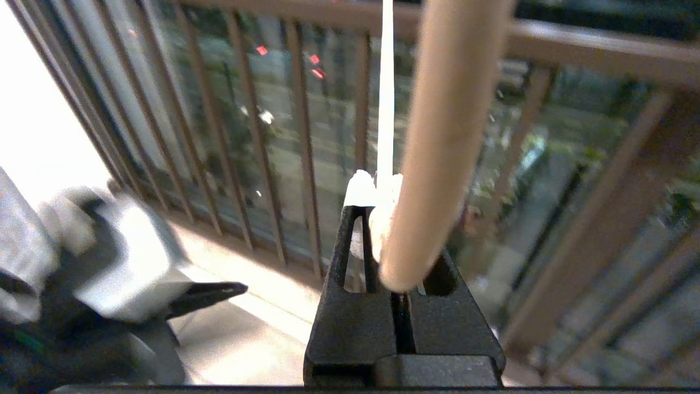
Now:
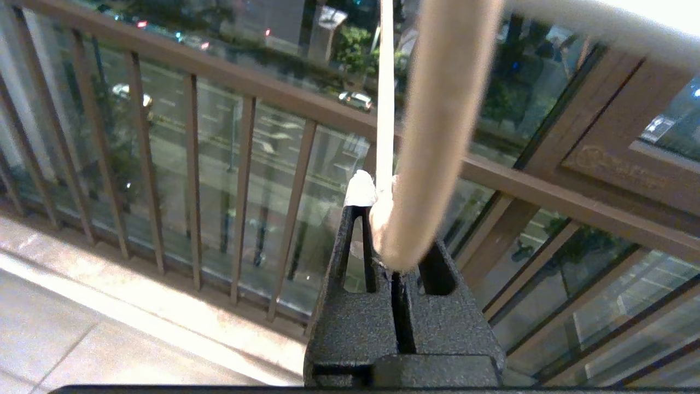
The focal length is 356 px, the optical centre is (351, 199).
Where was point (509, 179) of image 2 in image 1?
[668, 59]
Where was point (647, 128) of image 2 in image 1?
out of view
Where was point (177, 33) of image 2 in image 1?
out of view
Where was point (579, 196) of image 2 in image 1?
out of view
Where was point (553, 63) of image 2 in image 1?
out of view
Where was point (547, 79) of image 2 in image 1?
out of view
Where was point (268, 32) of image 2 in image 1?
out of view
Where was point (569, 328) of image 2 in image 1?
out of view
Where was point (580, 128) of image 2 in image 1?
out of view
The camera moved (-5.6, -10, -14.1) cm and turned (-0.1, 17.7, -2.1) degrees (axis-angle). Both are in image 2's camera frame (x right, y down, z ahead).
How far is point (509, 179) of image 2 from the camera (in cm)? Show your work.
In image 1: (668, 59)
Lens distortion: small
With the camera's turn undone = (668, 59) rotated by (0.1, -17.7, 2.1) degrees = (513, 92)
Disparity in y = 92 - 179 = -87 px
Pixels from centre = 92 - 199 = -107 px
Depth = (focal length * move down - pixels from centre * move ahead) / disparity = (356 * (-10) - (-107) * (-14.1)) / (-87) = (-3560 - 1508.7) / (-87) = -5068.7 / (-87) = 58.3 cm
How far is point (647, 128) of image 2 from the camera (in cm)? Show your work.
In image 1: out of view, so can't triangulate
Estimated depth ≈ 53.1 cm
